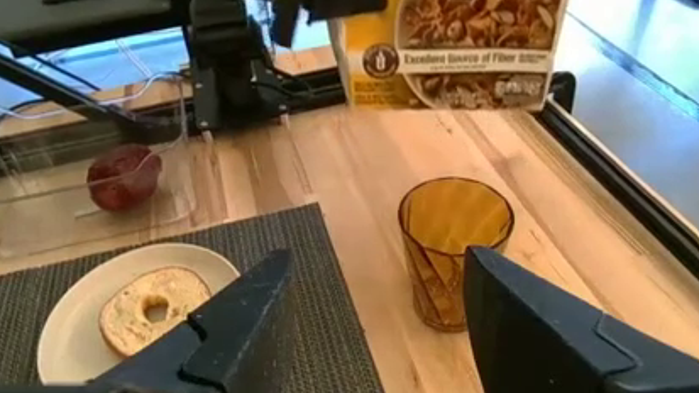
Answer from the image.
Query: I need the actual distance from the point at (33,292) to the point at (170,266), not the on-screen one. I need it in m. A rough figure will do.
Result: About 0.15 m apart.
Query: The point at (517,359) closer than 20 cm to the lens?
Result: Yes.
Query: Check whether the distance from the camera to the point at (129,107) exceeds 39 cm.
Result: Yes.
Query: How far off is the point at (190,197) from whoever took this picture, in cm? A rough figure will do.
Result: Close to 65 cm.
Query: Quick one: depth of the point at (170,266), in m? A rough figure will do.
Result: The point at (170,266) sits about 0.54 m away.
